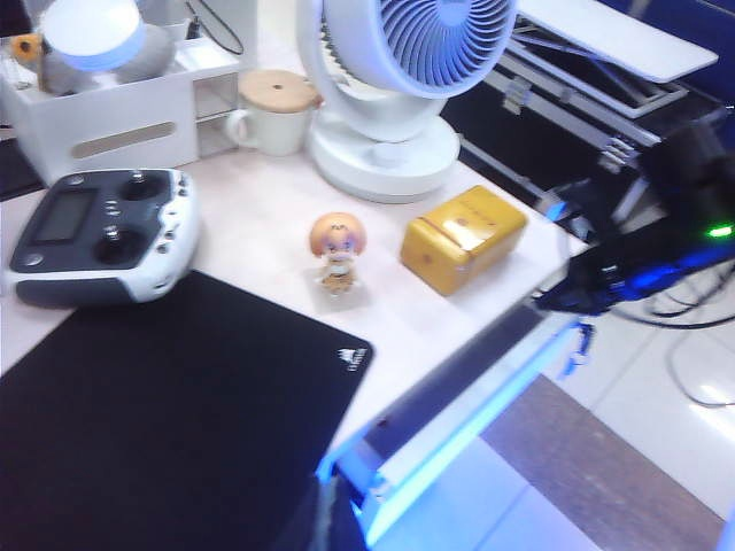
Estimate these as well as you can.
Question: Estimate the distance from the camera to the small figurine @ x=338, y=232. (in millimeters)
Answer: 491 mm.

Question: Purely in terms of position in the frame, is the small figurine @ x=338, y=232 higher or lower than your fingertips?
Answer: Higher.

